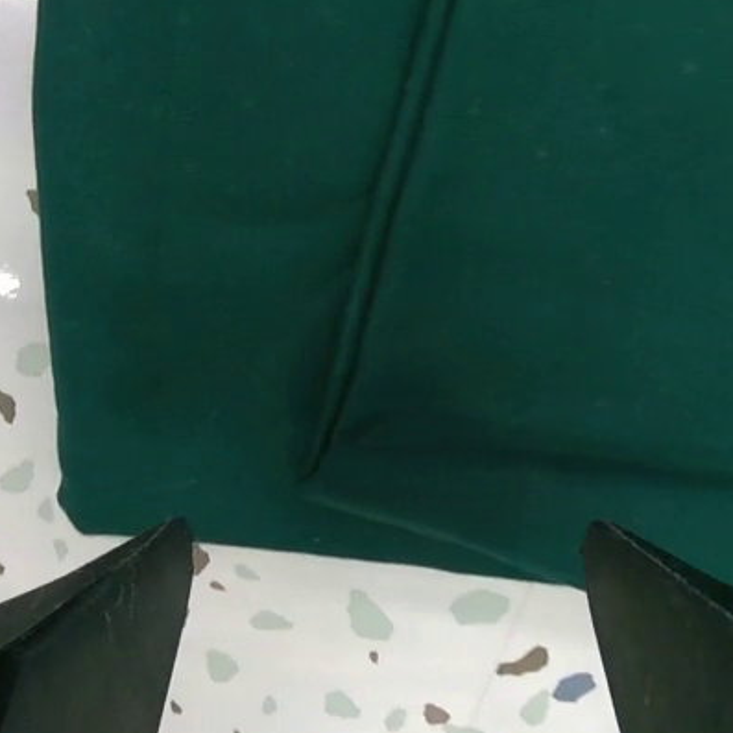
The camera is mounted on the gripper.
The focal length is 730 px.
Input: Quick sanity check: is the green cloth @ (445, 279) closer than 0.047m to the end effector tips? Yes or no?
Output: no
